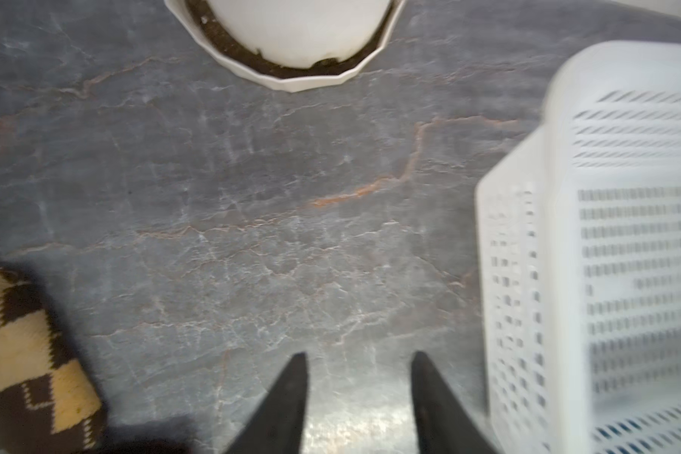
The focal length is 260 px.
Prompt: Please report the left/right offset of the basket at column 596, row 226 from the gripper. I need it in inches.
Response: Right 8.4 in.

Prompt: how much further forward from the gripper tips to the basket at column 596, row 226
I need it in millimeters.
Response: Around 137 mm.

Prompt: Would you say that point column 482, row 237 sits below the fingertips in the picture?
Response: No.

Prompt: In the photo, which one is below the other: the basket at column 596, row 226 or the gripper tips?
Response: The gripper tips.

